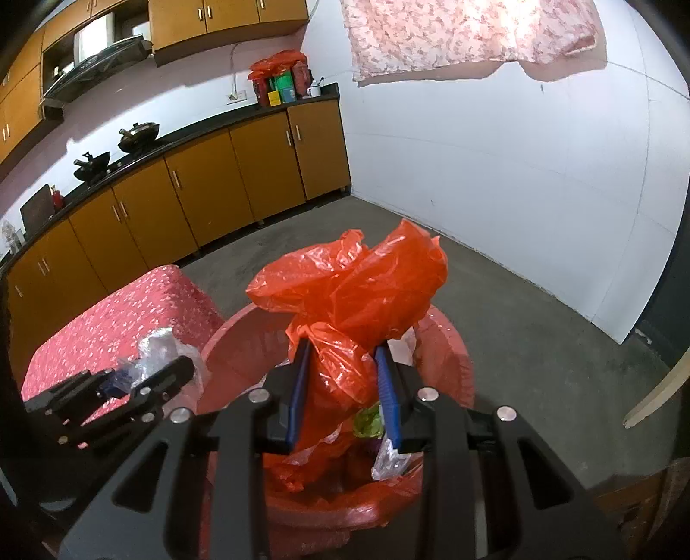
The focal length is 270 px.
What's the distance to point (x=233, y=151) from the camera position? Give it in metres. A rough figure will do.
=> 1.34 metres
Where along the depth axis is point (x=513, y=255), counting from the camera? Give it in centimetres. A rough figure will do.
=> 96 centimetres
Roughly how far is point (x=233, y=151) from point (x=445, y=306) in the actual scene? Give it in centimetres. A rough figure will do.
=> 141 centimetres
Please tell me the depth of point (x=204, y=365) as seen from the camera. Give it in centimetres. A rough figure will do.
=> 16 centimetres
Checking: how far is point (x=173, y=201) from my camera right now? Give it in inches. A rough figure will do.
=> 51 inches
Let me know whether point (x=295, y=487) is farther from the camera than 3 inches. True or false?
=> true
